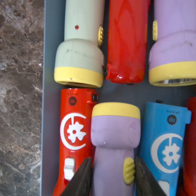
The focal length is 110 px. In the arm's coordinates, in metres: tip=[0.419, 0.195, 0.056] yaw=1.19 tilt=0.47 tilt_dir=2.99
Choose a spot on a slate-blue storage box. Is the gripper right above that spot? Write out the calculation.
Slate-blue storage box: at (47, 121)
Where the gripper would land: (113, 163)
Offset right in the picture ≈ -0.061 m
Offset up in the picture ≈ 0.032 m
Picture right, in the arm's axes = (cos(yaw), sin(yaw)) = (cos(1.19), sin(1.19)) = (0.372, 0.928)
Picture up, in the arm's axes = (-sin(yaw), cos(yaw)) = (-0.928, 0.372)
Move = offset right * picture right + offset up * picture up = -0.061 * (0.372, 0.928) + 0.032 * (-0.928, 0.372) = (-0.052, -0.045) m
New position = tip + move = (0.419, 0.195) + (-0.052, -0.045) = (0.367, 0.150) m
Length of the move = sqrt((-0.052)^2 + (-0.045)^2) = 0.069 m
Lined up (within 0.02 m)? 0.069 >= 0.02, so no
